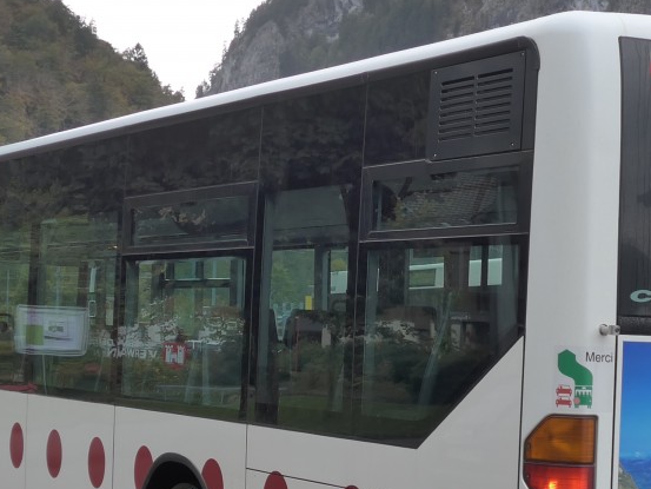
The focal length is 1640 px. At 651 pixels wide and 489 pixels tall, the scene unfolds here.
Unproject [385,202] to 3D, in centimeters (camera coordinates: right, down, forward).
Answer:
(24, -17, 663)

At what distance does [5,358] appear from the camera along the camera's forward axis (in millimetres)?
10755

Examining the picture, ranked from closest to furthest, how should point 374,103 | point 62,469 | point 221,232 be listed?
point 374,103, point 221,232, point 62,469

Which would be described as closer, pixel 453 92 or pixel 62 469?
pixel 453 92

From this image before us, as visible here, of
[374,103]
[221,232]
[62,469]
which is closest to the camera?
[374,103]

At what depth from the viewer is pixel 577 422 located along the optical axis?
5599 millimetres

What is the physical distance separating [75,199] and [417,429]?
4.17 meters

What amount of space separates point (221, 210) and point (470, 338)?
7.79 feet

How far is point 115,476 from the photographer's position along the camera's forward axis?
8949mm

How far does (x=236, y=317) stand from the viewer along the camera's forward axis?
783 cm

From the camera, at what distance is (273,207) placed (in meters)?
7.60

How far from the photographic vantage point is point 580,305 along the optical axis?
18.5 feet

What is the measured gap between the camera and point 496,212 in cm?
598

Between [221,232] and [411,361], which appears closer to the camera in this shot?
[411,361]

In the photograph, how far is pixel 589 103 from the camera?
5724 millimetres

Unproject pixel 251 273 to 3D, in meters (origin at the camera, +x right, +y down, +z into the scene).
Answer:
(-0.35, 0.14, 7.73)

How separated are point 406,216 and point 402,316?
0.40 m

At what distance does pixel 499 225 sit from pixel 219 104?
263 cm

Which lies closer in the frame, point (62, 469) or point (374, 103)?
point (374, 103)

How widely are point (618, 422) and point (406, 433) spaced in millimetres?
986

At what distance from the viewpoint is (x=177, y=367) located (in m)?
8.39

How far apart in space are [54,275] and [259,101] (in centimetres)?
283

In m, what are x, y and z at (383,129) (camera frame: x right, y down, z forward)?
(0.24, -0.47, 6.73)
